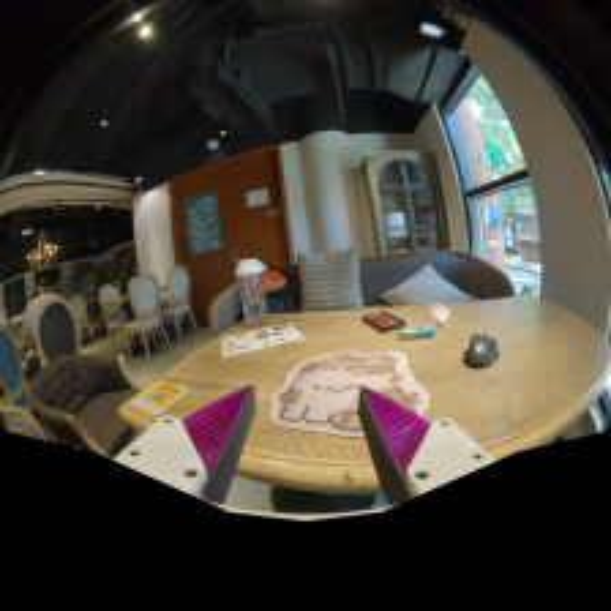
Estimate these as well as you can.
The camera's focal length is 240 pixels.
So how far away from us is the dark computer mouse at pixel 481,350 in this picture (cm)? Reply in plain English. About 34.0 cm.
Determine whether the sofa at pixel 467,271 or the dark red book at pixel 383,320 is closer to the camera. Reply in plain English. Going with the dark red book.
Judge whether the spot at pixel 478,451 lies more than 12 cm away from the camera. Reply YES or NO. NO.
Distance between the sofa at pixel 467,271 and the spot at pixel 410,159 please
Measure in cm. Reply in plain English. The distance is about 155.1 cm.
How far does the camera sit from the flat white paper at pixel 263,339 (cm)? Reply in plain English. I'd estimate 65.5 cm.
